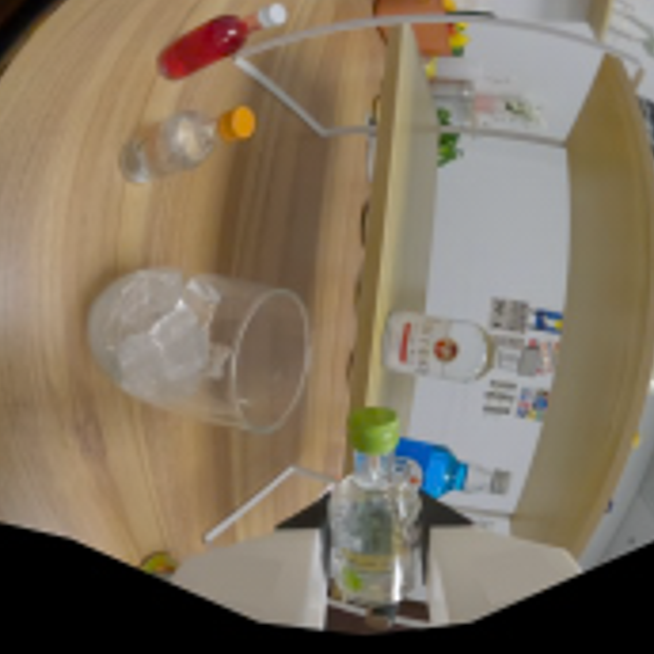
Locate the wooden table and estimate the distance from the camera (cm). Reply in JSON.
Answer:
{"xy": [112, 214], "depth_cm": 17.3}

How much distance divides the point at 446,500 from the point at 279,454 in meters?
2.06

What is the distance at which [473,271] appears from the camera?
1808 millimetres

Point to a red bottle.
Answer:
[203, 47]

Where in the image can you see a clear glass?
(207, 351)

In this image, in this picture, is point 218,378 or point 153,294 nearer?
point 218,378

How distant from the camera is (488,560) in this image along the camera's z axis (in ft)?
0.22

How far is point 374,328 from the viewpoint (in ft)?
0.60

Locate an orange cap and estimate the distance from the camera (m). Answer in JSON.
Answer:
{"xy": [237, 123], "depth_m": 0.139}

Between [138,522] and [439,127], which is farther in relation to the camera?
[439,127]

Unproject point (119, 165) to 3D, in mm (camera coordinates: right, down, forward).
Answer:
(-140, -106, 166)

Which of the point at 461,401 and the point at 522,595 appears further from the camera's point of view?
the point at 461,401

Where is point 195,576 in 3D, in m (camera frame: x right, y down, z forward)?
(-0.037, 0.065, 0.064)

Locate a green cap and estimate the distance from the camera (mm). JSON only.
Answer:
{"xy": [378, 427], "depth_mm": 101}

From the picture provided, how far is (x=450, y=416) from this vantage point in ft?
6.33

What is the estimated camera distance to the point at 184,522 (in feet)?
0.84

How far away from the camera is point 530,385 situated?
1.71 metres

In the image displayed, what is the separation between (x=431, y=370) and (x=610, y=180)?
20.7 centimetres

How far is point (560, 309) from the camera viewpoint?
5.267 feet

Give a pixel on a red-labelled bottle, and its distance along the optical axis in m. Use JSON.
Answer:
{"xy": [439, 347], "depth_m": 0.184}

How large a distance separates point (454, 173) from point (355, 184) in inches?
63.69

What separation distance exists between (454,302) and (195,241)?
6.026 feet

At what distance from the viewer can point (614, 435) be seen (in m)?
0.14
